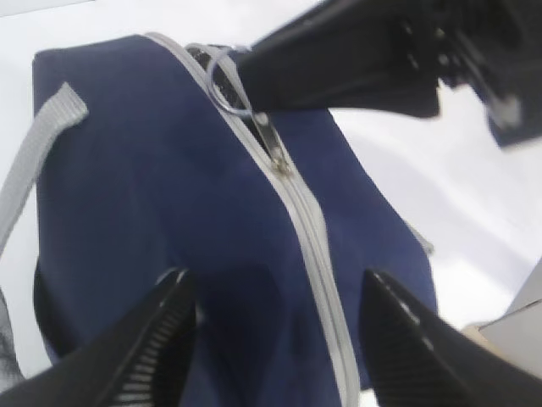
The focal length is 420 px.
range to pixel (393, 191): 49.9 centimeters
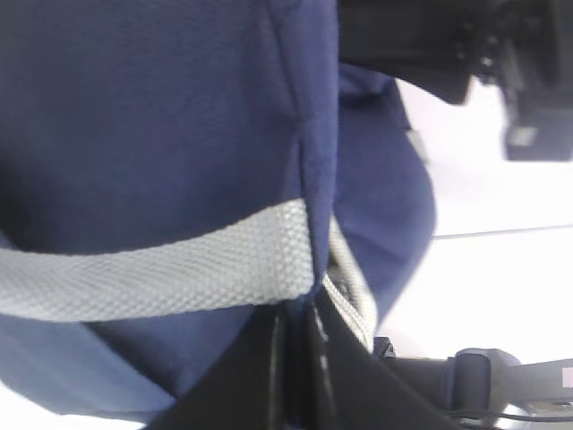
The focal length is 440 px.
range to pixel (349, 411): 6.4 centimeters
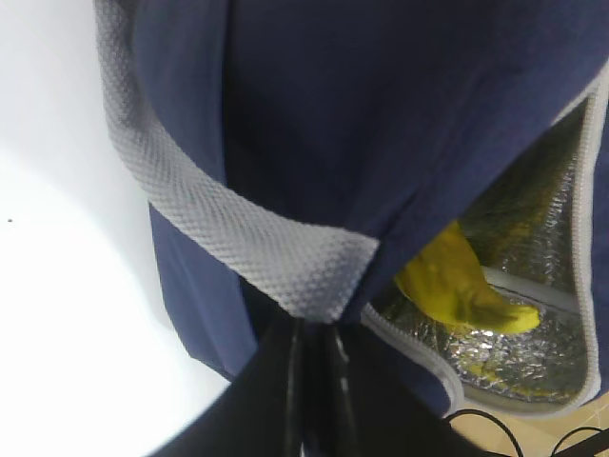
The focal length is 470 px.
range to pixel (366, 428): 6.6 centimeters
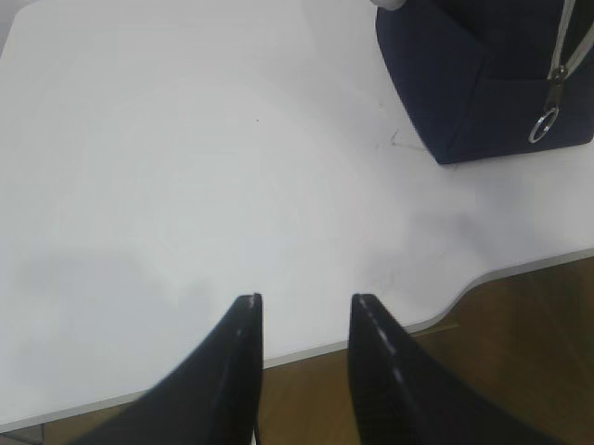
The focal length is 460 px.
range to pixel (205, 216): 41.5 centimeters
